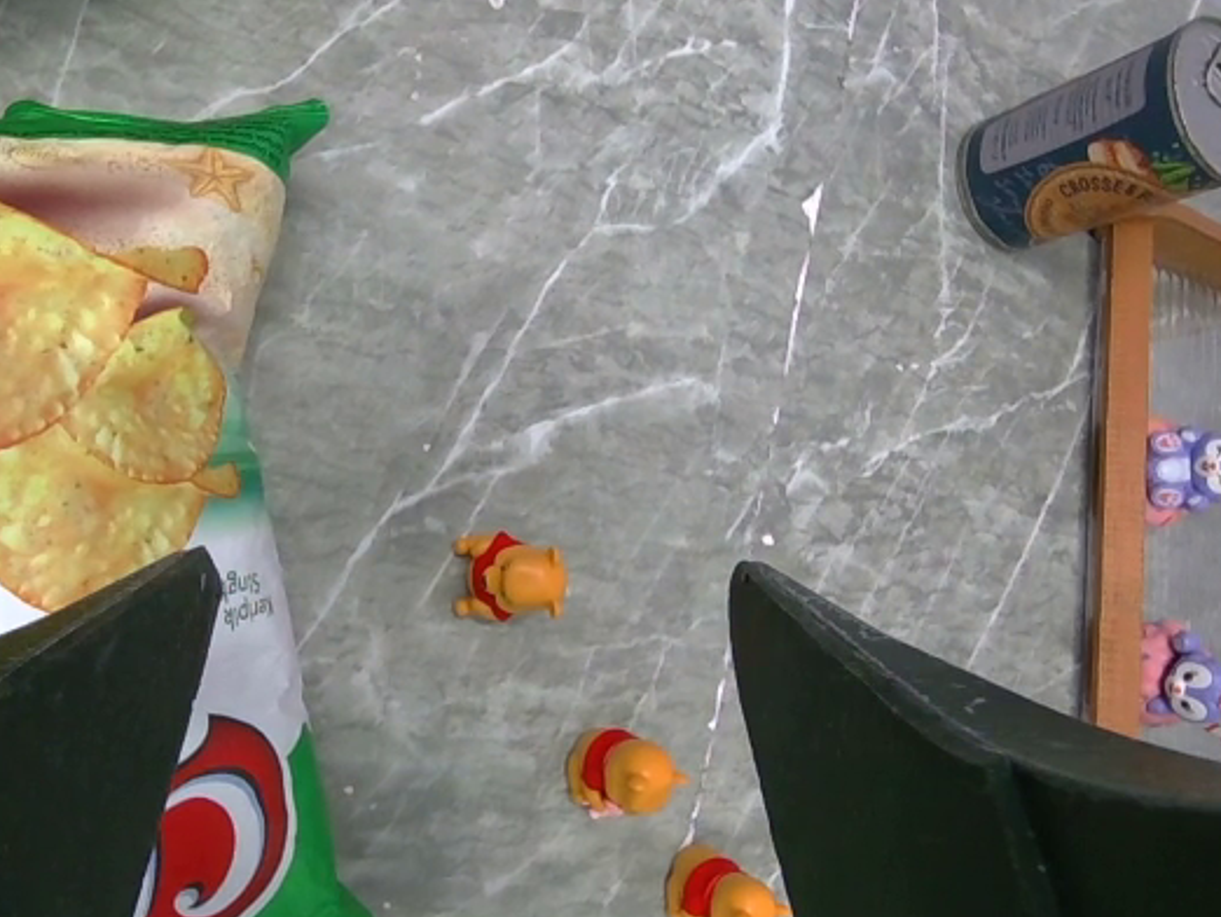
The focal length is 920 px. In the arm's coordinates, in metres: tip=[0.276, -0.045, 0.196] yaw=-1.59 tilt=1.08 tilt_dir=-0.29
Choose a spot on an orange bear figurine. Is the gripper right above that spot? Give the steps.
Orange bear figurine: pixel (515, 578)
Spot straight below the gripper: (291, 579)
Error right in the image ≈ 0.079 m
Error up in the image ≈ 0.002 m
Image right, in the arm's axes = (cos(yaw), sin(yaw)) = (cos(-1.59), sin(-1.59)) = (-0.019, -1.000)
Image up, in the arm's axes = (-sin(yaw), cos(yaw)) = (1.000, -0.019)
Move = error right × image right + error up × image up = 0.079 × (-0.019, -1.000) + 0.002 × (1.000, -0.019) = (0.000, -0.079) m
Goal = tip + move = (0.276, -0.045) + (0.000, -0.079) = (0.276, -0.124) m
Length of the move = √(0.000² + (-0.079)²) = 0.079 m
Lined up (within 0.02 m)? 0.079 ≥ 0.02, so no
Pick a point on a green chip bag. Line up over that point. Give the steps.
Green chip bag: pixel (5, 302)
Spot straight below the gripper: (291, 579)
Error right in the image ≈ -0.075 m
Error up in the image ≈ 0.063 m
Image right, in the arm's axes = (cos(yaw), sin(yaw)) = (cos(-1.59), sin(-1.59)) = (-0.019, -1.000)
Image up, in the arm's axes = (-sin(yaw), cos(yaw)) = (1.000, -0.019)
Move = error right × image right + error up × image up = -0.075 × (-0.019, -1.000) + 0.063 × (1.000, -0.019) = (0.064, 0.074) m
Goal = tip + move = (0.276, -0.045) + (0.064, 0.074) = (0.340, 0.029) m
Length of the move = √(0.064² + 0.074²) = 0.098 m
Lined up already (within 0.02 m)? 0.098 ≥ 0.02, so no
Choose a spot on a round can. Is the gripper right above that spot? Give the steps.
Round can: pixel (1154, 127)
Spot straight below the gripper: (291, 579)
Error right in the image ≈ 0.353 m
Error up in the image ≈ 0.198 m
Image right, in the arm's axes = (cos(yaw), sin(yaw)) = (cos(-1.59), sin(-1.59)) = (-0.019, -1.000)
Image up, in the arm's axes = (-sin(yaw), cos(yaw)) = (1.000, -0.019)
Move = error right × image right + error up × image up = 0.353 × (-0.019, -1.000) + 0.198 × (1.000, -0.019) = (0.191, -0.357) m
Goal = tip + move = (0.276, -0.045) + (0.191, -0.357) = (0.467, -0.402) m
Length of the move = √(0.191² + (-0.357)²) = 0.405 m
Lined up (within 0.02 m)? 0.405 ≥ 0.02, so no
